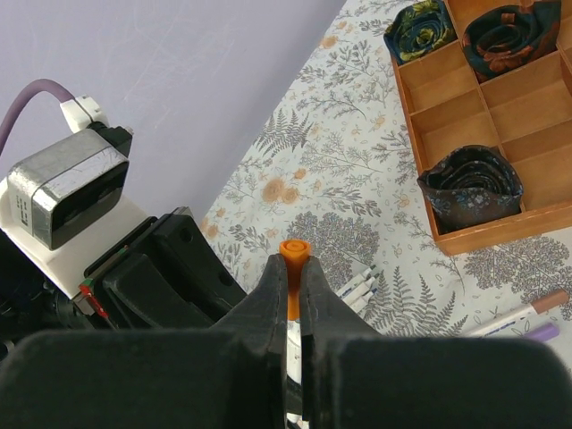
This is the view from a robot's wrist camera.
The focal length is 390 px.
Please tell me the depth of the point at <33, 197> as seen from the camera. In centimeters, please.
15.2 centimeters
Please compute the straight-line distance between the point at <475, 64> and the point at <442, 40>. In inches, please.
3.3 inches
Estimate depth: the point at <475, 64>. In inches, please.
17.0 inches
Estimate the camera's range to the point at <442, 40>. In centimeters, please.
49.5 centimeters
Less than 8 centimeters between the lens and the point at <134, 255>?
No
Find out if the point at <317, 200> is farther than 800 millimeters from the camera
No
